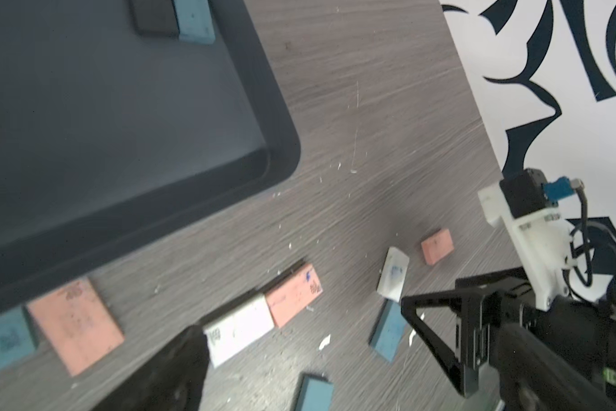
<question>What is the distance between the camera and the black eraser near [151, 1]? Measure in cm. No need to be exact.</question>
<answer>Approximately 21 cm.</answer>
<question>Relative to the claw's center line in the wrist camera, how far up or down is the storage box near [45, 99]? Measure in cm. No need to be exact.</question>
<answer>4 cm up.</answer>
<question>How should the TCP move vertically in its camera image, up or down, to point straight at the blue eraser near [192, 9]?</question>
<answer>Up.</answer>
<question>Point the gripper at the black eraser near [151, 1]: going by the camera picture, up or down?</question>
<answer>Up.</answer>
<question>Along the line the hand is pointing, how far ahead of the fingertips does the blue eraser near [192, 9] lie? Measure in cm. No need to be exact.</question>
<answer>Approximately 19 cm.</answer>
<question>How much approach distance remains between the fingertips and the storage box? Measure in cm. No need to be exact.</question>
<answer>Approximately 11 cm.</answer>
<question>Would you say the black eraser near [151, 1] is left or right of the gripper?</question>
<answer>Left.</answer>
<question>Does the blue eraser near [192, 9] lie on the left-hand or right-hand side of the gripper?</question>
<answer>Left.</answer>
